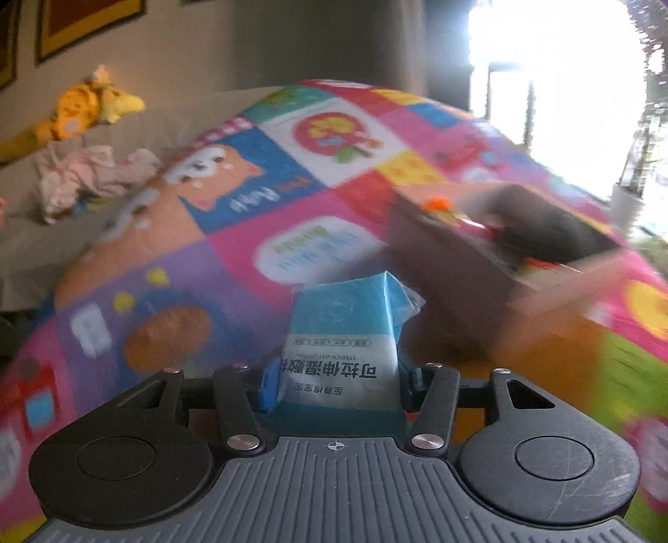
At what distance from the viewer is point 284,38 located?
104.9 cm

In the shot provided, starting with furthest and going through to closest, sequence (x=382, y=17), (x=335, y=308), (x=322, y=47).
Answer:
(x=322, y=47) → (x=382, y=17) → (x=335, y=308)

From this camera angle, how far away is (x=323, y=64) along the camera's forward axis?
1141 millimetres

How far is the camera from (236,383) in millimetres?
88

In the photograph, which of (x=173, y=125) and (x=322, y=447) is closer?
(x=322, y=447)

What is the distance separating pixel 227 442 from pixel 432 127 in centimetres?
62.3

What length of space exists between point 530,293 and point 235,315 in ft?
0.747

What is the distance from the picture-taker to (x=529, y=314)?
19.1 centimetres

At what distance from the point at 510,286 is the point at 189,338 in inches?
9.34

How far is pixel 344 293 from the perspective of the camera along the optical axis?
0.142m

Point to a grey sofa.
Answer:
[37, 233]

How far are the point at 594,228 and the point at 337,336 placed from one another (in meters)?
0.313

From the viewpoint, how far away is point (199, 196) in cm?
36.0

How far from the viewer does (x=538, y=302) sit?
0.187 metres

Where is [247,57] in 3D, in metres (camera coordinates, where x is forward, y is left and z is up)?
(1.061, 0.380, 0.936)

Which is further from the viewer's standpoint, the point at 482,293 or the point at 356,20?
the point at 356,20

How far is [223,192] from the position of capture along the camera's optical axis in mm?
376

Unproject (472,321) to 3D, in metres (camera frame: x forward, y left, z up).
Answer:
(0.216, -0.102, -0.034)
